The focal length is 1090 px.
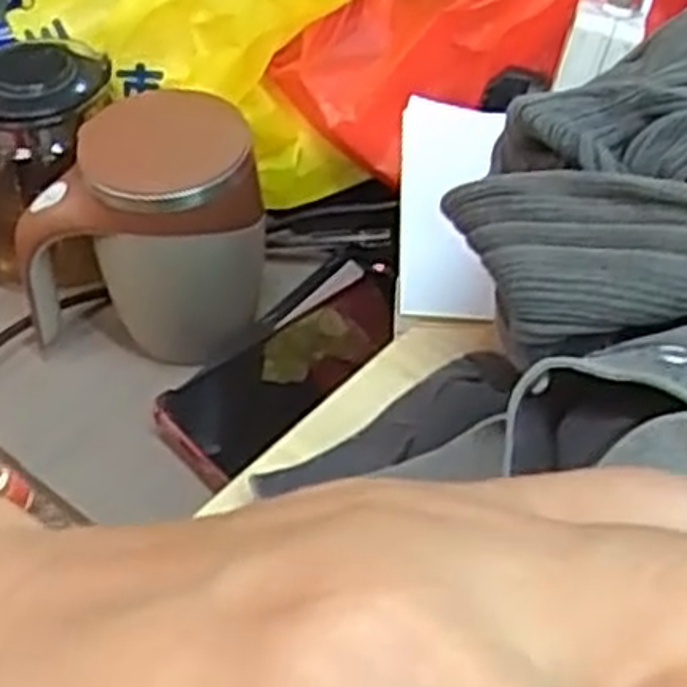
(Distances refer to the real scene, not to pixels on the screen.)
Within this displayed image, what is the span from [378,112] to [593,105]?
0.825ft

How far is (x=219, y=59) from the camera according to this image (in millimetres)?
591

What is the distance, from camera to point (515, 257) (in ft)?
1.03

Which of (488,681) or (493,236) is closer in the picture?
(488,681)

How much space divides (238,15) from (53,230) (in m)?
0.15

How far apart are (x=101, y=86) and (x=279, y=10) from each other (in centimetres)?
11.8

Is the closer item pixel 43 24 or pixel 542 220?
pixel 542 220

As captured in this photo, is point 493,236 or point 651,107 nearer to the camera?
point 493,236

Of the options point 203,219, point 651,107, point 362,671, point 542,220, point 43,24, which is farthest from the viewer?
point 43,24

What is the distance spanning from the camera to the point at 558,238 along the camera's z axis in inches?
12.16

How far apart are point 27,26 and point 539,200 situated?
0.50m

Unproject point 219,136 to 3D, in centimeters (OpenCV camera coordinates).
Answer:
(-6.2, -10.4, 53.9)

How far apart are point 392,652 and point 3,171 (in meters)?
0.56

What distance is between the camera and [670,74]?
0.38m

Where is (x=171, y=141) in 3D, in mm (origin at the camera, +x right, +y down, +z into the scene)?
(-87, -103, 544)

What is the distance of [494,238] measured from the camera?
31.8cm

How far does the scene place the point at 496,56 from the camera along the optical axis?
22.67 inches

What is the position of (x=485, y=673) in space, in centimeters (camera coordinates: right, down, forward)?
(1.3, 3.0, 10.4)

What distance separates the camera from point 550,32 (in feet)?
1.84

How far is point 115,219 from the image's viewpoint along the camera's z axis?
52.7 cm

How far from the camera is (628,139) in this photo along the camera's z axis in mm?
356

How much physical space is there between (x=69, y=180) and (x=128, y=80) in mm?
104

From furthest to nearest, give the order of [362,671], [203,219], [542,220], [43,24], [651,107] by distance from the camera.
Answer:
1. [43,24]
2. [203,219]
3. [651,107]
4. [542,220]
5. [362,671]
